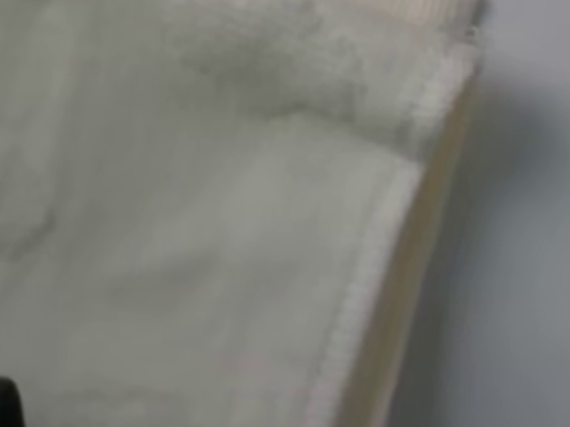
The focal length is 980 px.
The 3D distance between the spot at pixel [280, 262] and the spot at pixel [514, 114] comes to 5.9 centimeters.
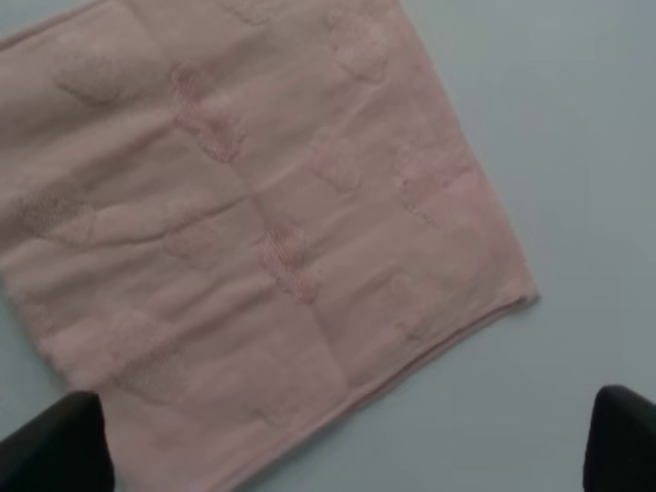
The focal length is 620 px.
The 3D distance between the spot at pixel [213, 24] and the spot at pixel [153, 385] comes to 17.8 centimeters.
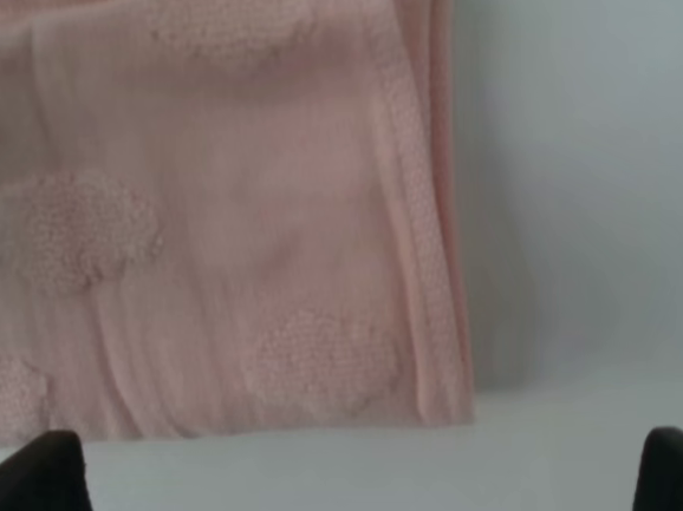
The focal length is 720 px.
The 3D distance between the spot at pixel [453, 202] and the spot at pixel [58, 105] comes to 10.1 centimeters.
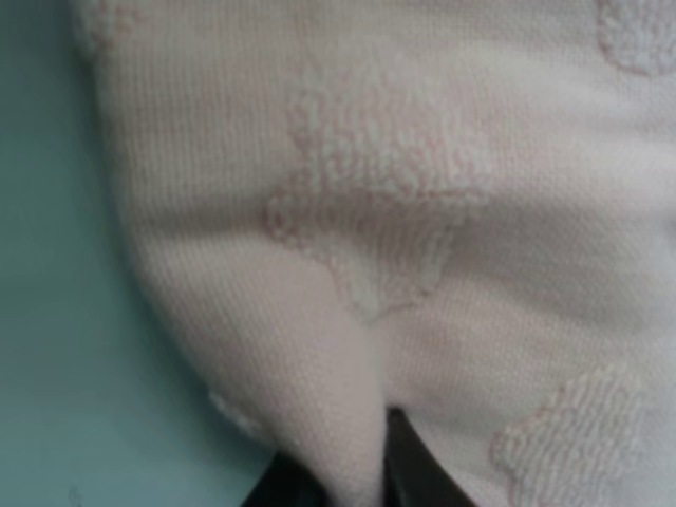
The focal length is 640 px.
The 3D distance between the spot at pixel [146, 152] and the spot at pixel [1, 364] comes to 4.9 centimeters.
